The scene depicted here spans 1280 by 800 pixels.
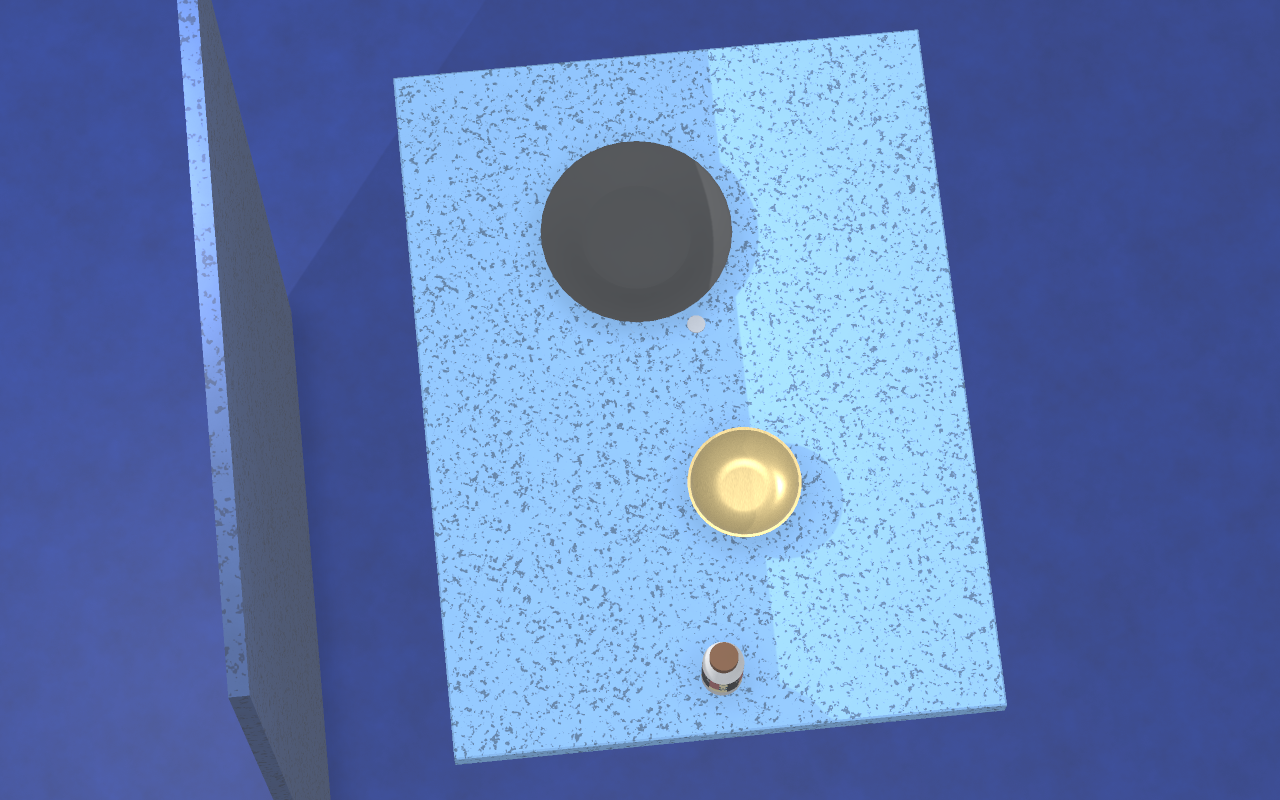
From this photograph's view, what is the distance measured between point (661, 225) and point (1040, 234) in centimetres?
99.9

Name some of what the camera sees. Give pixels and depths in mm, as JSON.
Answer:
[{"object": "plate", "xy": [636, 231], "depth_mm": 4240}, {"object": "bowl", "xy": [744, 482], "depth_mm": 4160}]

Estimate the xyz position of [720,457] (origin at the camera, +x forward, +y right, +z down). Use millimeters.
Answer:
(4163, 86, 61)

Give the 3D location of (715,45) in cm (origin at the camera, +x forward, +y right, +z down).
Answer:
(518.0, 10.0, -46.9)

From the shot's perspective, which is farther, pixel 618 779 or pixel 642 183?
pixel 618 779

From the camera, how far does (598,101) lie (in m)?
4.287

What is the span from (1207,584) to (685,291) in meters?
1.077

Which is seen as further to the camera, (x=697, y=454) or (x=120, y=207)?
(x=120, y=207)

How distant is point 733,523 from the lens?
13.592 ft

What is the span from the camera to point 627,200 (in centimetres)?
425.0

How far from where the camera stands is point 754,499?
13.630ft

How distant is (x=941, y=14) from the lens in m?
5.194

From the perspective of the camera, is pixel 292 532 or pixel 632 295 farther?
pixel 292 532

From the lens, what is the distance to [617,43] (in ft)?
16.993

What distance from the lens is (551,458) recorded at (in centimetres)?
417.0

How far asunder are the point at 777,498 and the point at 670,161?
392mm

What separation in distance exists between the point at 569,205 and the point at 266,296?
47.7 centimetres

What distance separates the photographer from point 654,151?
4.249 m
